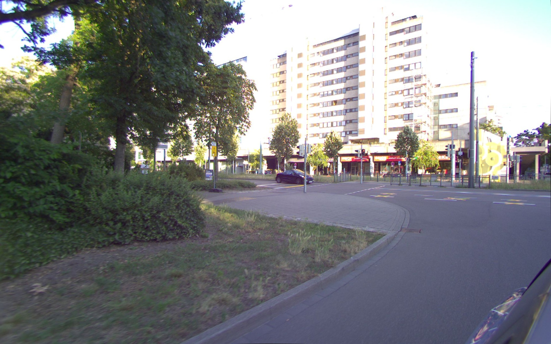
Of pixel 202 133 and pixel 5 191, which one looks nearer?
pixel 5 191

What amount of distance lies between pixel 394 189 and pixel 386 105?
183 feet

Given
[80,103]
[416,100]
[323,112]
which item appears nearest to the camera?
[80,103]

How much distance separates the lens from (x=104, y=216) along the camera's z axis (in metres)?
5.01

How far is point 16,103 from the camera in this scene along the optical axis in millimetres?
25031

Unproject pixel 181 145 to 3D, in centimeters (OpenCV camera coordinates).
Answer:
(-1380, -339, 4336)

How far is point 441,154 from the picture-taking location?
44.9 meters

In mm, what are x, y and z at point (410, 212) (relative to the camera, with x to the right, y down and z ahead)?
(4843, 1484, 9938)

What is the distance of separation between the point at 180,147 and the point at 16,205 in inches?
1654

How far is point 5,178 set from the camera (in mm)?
4742

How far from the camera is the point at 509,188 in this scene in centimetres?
1937

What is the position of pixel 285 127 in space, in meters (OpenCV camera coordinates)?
(1.55, -4.45, 31.62)

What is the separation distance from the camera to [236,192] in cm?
1701

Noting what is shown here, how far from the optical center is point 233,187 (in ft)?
62.1

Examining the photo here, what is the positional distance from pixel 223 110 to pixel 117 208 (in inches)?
604

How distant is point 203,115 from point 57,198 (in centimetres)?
1679

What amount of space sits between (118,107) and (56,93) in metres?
17.3

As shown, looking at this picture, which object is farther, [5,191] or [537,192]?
[537,192]

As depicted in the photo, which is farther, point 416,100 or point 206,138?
point 416,100

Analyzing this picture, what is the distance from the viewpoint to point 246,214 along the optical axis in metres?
8.22

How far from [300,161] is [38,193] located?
71.5 metres

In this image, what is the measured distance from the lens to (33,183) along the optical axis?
16.6 feet

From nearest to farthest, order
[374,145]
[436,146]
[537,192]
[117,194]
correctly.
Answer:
[117,194]
[537,192]
[436,146]
[374,145]
